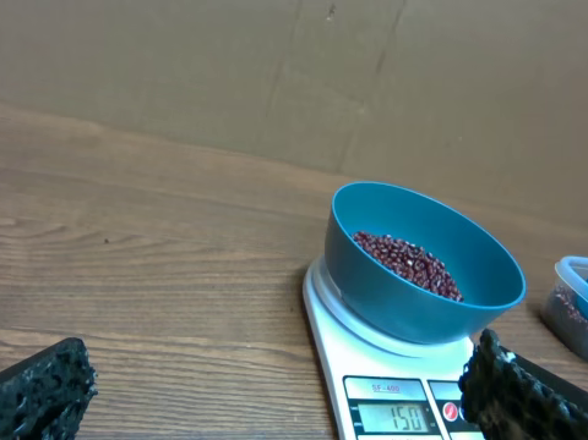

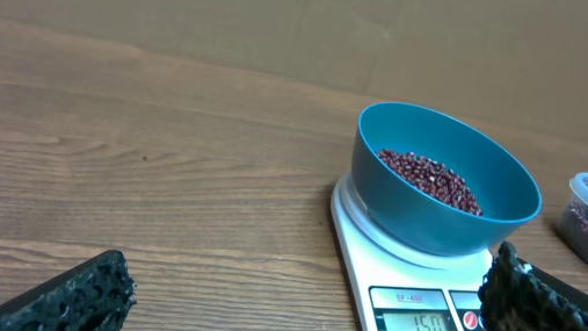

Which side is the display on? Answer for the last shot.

Right

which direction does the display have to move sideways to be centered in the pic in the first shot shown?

Left

